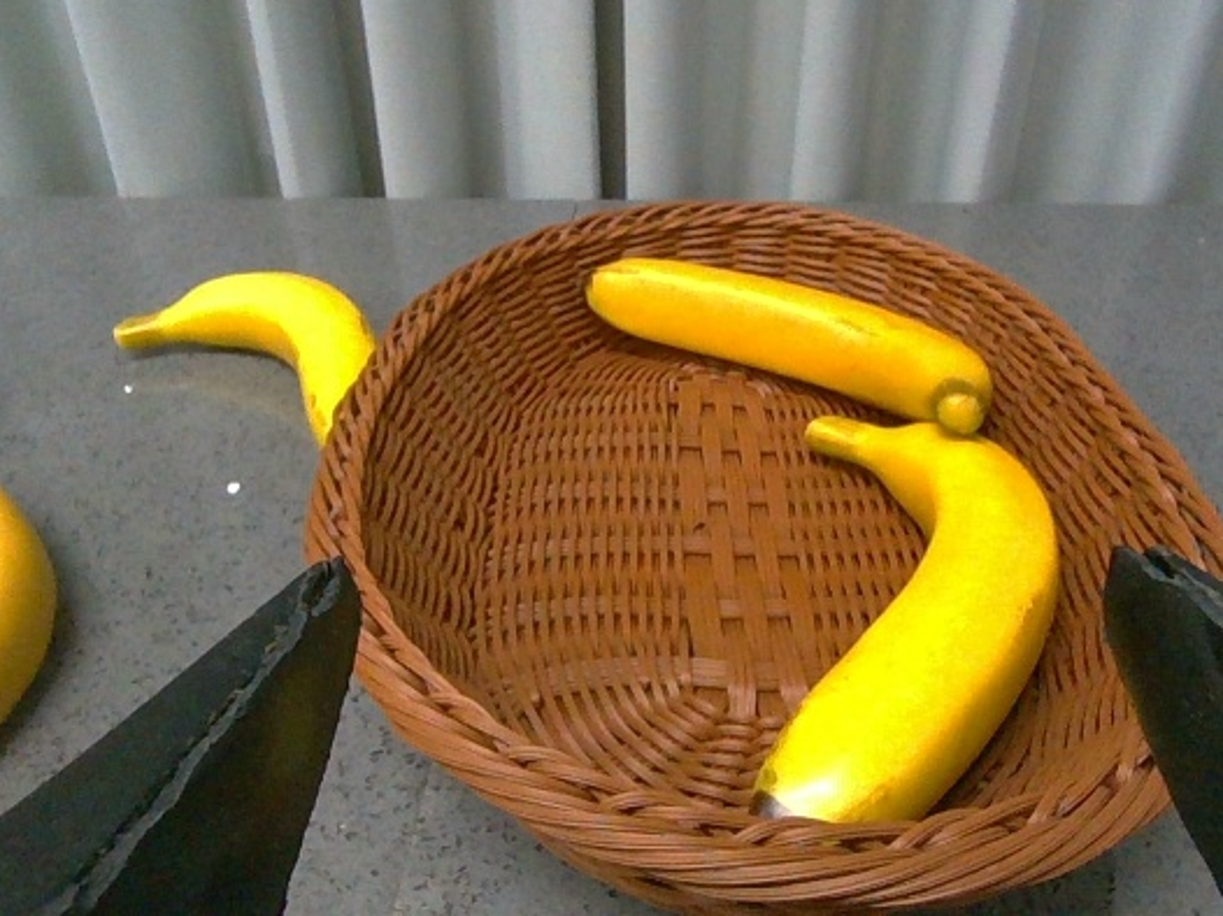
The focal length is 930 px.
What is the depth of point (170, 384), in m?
0.433
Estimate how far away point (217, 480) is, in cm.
36.8
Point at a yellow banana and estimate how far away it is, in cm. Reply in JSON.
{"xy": [868, 352], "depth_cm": 36.1}
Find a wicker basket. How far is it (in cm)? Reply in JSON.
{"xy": [589, 526], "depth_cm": 32.4}
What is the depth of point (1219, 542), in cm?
24.5
